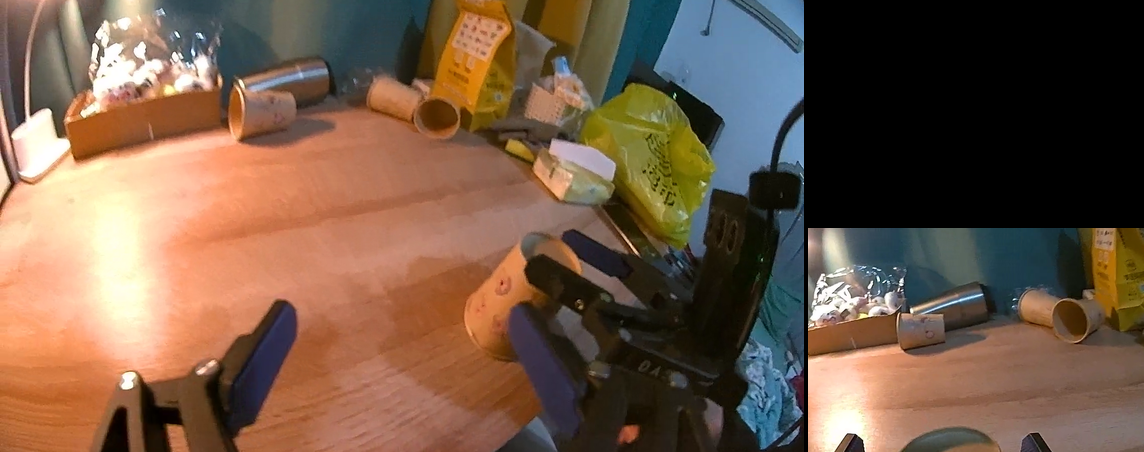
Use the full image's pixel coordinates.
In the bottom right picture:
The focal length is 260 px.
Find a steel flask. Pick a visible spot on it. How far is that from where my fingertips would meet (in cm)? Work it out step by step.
Where the fingertips would meet: at (944, 438), depth ≈ 12.9 cm
Steel flask: at (953, 304), depth ≈ 51.6 cm
Forward = object depth − fingertip depth = 51.6 − 12.9 = 38.7 cm
Right of the fingertips ≈ 2.1 cm
Down from the fingertips ≈ -16.2 cm
Total distance = √(forward² + right² + down²) = √(38.7² + 2.1² + (-16.2)²) = 42.0 cm
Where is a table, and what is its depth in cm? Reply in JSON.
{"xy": [1093, 403], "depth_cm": 24.2}
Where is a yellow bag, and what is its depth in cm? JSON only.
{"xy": [1115, 260], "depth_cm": 32.7}
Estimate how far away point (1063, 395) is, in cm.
26.9
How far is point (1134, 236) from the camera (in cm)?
29.5
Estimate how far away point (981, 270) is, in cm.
55.5
